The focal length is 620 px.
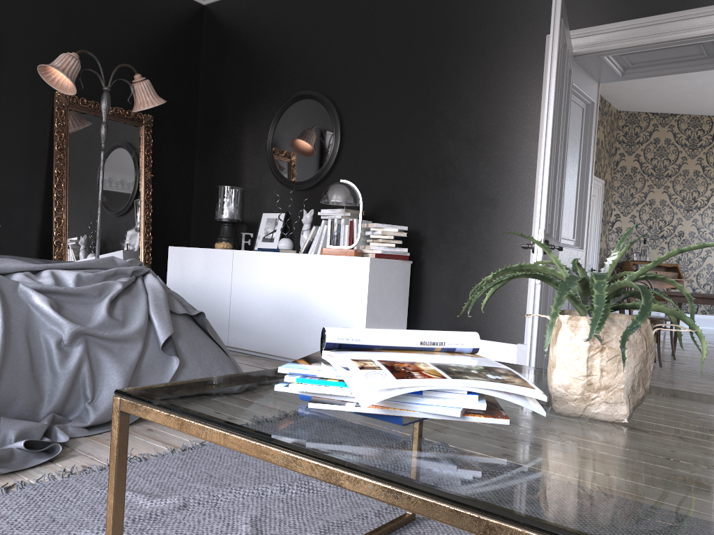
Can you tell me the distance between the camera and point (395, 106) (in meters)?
5.15

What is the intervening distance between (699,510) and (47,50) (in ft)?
20.0

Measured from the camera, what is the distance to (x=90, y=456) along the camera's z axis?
244 centimetres

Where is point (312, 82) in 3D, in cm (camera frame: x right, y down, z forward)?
(-42, -183, 572)

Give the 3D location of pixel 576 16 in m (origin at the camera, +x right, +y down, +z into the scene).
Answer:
(1.51, -1.81, 4.25)

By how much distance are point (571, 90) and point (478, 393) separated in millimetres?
3873

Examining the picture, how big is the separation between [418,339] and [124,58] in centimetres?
582

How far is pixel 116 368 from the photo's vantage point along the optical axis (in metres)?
2.92

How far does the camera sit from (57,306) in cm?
287

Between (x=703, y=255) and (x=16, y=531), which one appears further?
(x=703, y=255)

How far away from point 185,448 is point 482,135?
126 inches

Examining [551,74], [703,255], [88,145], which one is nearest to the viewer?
[551,74]

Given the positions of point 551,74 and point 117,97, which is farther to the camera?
point 117,97

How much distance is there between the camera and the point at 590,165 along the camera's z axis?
479 centimetres

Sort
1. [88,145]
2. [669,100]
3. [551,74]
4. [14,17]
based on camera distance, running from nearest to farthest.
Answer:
[551,74], [14,17], [88,145], [669,100]

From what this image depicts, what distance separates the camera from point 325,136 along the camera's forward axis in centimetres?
557

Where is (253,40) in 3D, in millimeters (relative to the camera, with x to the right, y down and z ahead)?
(-1041, -2412, 6213)

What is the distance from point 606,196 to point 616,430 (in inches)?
424

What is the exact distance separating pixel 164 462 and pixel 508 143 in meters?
3.31

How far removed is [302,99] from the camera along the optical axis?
575 cm

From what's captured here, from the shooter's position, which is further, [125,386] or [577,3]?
[577,3]

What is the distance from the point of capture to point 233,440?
0.95 meters

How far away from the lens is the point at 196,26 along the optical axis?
6.64 metres
